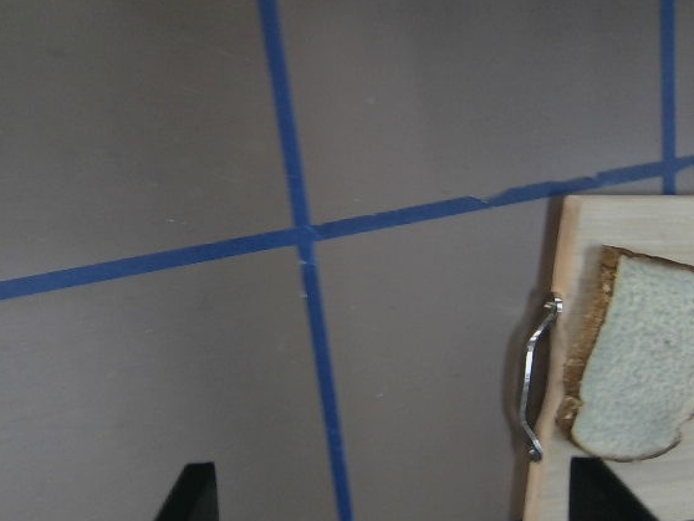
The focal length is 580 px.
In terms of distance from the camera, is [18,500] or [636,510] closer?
[636,510]

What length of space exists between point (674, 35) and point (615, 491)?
324 mm

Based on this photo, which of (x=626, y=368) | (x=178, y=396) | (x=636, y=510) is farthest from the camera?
(x=626, y=368)

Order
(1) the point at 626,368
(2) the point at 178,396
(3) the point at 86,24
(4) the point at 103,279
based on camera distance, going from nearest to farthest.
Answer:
(3) the point at 86,24, (4) the point at 103,279, (2) the point at 178,396, (1) the point at 626,368

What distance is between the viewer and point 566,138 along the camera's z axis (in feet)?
1.151

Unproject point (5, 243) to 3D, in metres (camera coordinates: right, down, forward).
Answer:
(-0.179, -0.009, 0.303)

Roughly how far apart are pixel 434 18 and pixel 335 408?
0.237 metres

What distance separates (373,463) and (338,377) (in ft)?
0.217

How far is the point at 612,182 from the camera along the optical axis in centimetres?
36.4

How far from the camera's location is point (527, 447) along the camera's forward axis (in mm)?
395

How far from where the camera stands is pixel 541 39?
1.096 feet

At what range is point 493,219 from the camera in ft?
1.161

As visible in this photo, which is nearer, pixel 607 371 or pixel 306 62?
pixel 306 62

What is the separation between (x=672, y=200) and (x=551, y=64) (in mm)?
116

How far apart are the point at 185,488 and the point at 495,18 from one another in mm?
297

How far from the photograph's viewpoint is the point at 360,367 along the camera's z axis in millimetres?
359

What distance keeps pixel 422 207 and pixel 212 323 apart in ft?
0.462

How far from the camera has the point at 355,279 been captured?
34.5 centimetres

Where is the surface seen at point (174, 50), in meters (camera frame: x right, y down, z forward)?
(-0.089, -0.108, 0.298)

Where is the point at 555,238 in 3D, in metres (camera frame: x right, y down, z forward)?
(0.131, -0.014, 0.365)

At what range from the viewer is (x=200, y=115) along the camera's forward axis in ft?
1.010

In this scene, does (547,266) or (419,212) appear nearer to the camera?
(419,212)

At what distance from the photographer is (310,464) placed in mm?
367
